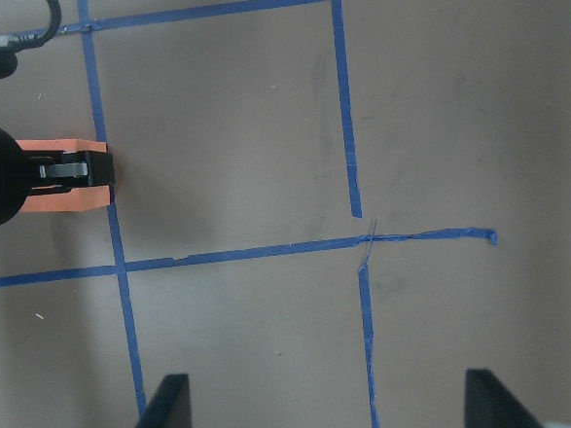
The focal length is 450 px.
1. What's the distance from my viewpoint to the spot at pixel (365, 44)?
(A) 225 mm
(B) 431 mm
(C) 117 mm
(B) 431 mm
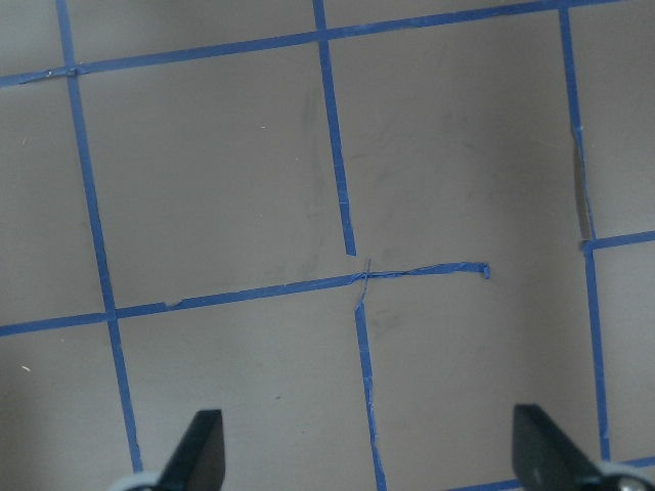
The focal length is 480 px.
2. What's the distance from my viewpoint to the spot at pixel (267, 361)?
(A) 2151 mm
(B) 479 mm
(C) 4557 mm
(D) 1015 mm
(B) 479 mm
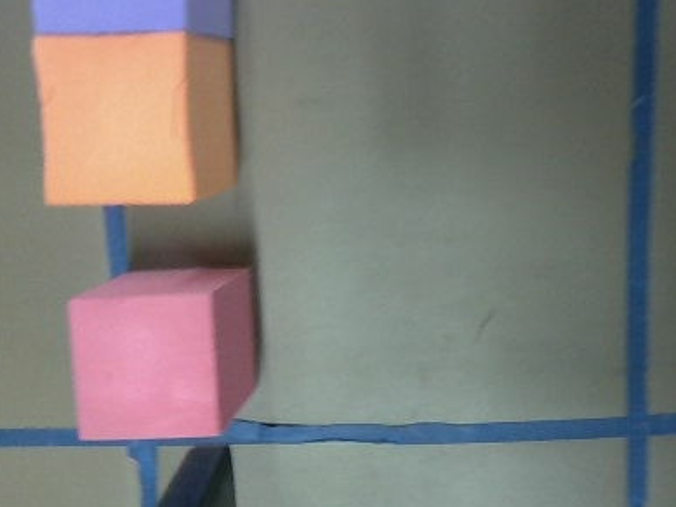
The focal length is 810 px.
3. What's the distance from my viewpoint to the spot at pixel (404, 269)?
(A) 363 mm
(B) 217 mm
(A) 363 mm
